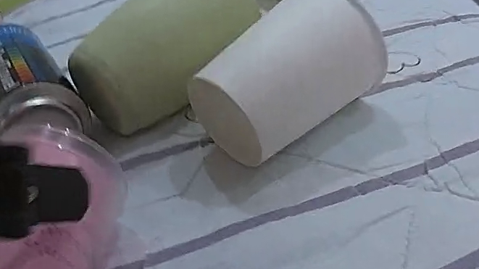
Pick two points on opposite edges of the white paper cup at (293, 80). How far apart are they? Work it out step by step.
True span: about 5.7 cm
Opposite edges: (252, 27), (325, 120)
Apparent span = sqrt((325 - 252)^2 + (120 - 27)^2) = 118 px
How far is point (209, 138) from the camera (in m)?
0.244
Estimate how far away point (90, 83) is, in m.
0.233
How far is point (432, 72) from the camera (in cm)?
25.1
